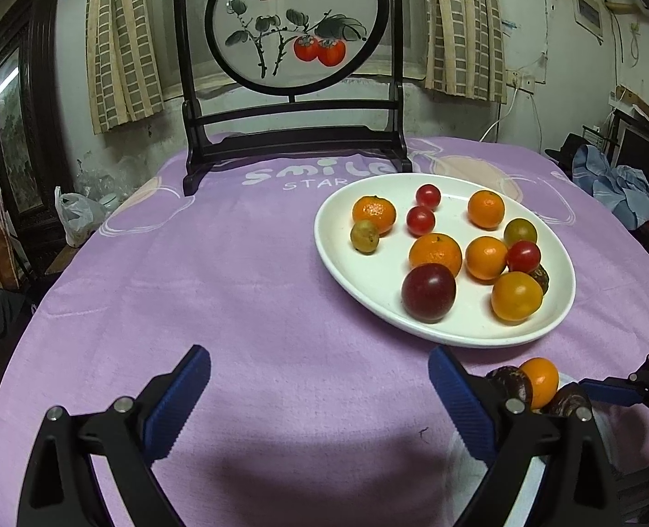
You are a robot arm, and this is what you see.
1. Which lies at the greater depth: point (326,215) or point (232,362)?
point (326,215)
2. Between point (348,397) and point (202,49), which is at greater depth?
point (202,49)
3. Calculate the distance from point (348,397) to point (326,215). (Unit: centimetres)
16.5 cm
